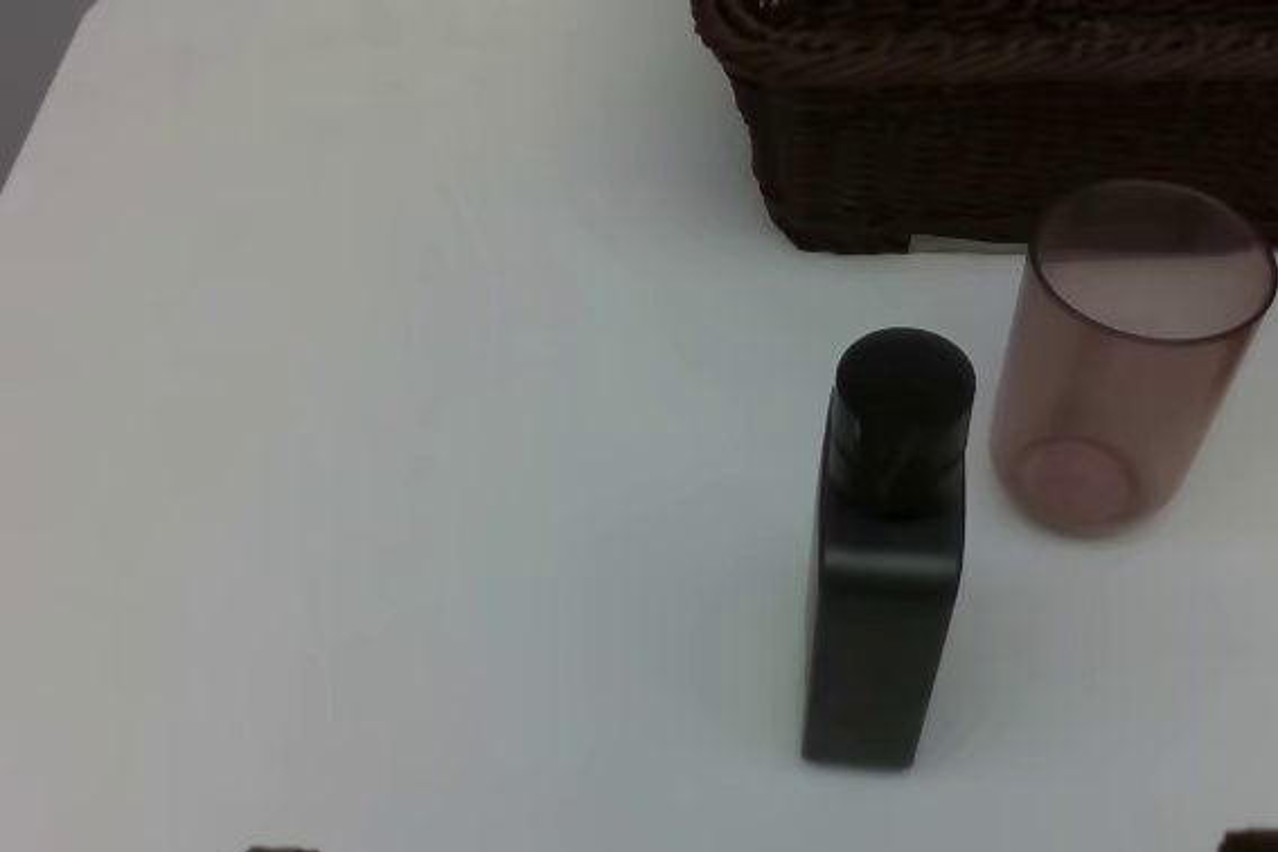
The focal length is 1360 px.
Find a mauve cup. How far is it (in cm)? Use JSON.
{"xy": [1128, 348], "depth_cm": 36.1}
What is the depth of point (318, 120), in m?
0.55
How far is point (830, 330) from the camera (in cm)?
48.8
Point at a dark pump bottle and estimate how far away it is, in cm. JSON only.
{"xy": [891, 553], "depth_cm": 31.3}
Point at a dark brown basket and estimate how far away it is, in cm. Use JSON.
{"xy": [1060, 116], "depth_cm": 44.5}
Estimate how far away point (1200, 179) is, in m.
0.47
